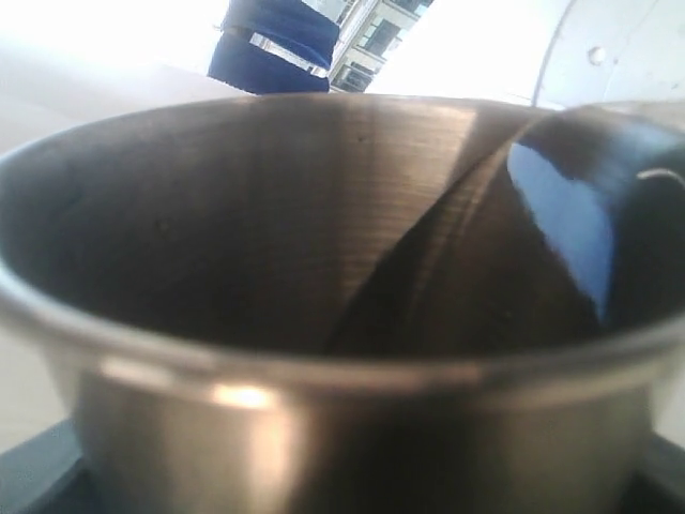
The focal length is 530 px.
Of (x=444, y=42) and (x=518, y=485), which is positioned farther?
(x=444, y=42)

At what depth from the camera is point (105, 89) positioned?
1.884 ft

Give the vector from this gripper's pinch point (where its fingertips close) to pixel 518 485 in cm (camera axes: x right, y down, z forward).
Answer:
(1.8, -0.5, -6.2)

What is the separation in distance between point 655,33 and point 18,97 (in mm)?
543

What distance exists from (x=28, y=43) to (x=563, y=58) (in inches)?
20.75

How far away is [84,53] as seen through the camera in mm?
585

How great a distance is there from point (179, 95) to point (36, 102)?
5.70 inches

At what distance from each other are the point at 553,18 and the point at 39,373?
1.542 ft

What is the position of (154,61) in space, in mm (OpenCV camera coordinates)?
(-219, -202, 622)

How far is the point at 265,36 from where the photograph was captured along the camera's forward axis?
1.419 meters

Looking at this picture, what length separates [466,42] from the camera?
0.484 metres

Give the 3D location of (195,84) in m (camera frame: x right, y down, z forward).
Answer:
(-0.174, -0.179, 0.633)

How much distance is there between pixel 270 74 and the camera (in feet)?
4.497

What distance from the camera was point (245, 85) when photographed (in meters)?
1.322

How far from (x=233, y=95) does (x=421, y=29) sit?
0.237 m

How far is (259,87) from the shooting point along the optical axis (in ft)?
4.384

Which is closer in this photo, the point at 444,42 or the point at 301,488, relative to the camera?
the point at 301,488

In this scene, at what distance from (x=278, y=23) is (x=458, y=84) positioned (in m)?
1.102

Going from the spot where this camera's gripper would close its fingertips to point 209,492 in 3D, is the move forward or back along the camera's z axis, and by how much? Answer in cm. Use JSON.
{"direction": "back", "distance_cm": 6.2}

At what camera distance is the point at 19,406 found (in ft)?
1.324

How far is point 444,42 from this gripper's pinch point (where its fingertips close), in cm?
47.5

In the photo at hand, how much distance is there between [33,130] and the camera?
0.517 metres

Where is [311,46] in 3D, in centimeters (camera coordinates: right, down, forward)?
(-8.0, -51.3, 145.1)
